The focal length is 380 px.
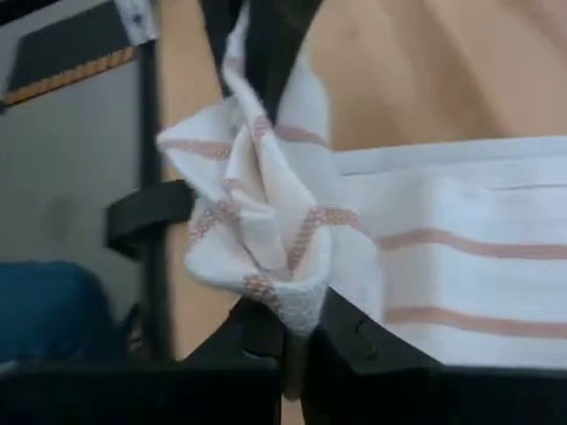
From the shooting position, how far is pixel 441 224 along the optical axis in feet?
0.57

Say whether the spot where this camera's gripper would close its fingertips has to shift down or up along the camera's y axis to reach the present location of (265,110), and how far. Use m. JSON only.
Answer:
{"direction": "up", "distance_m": 0.055}

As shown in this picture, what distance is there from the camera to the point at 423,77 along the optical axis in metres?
0.21

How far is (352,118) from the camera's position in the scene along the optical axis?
212 mm

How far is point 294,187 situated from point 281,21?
63 millimetres

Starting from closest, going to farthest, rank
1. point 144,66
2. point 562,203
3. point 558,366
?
point 558,366 → point 562,203 → point 144,66

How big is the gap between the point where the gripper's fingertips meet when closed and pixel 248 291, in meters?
0.03

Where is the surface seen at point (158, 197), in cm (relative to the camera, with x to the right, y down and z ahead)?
(-7.1, -0.8, 21.2)

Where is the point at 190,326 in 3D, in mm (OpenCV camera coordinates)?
(-46, 56, 185)

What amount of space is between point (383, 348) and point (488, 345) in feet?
0.38

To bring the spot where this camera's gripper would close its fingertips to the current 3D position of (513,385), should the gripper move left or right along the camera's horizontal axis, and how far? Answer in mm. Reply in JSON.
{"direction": "right", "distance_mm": 20}

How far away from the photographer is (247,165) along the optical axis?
0.409ft

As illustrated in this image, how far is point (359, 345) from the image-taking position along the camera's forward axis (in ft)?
0.21

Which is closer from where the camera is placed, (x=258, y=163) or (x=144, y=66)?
(x=258, y=163)

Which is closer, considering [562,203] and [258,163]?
[258,163]

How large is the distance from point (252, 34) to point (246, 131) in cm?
3.5

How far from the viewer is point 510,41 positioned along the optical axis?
208mm

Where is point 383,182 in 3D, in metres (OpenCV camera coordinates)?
(0.049, -0.015, 0.193)

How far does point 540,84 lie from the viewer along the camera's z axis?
0.640 ft

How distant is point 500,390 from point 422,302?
0.13 m

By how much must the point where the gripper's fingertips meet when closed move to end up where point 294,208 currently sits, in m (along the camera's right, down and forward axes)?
(0.002, -0.020, 0.003)

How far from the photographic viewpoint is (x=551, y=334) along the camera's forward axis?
155 mm

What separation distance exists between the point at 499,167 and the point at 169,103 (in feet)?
0.63

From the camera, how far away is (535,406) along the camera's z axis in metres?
0.04

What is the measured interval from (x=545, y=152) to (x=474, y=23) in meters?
0.09

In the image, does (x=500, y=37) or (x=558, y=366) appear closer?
(x=558, y=366)

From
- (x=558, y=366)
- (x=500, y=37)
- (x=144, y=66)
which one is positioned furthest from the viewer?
(x=144, y=66)
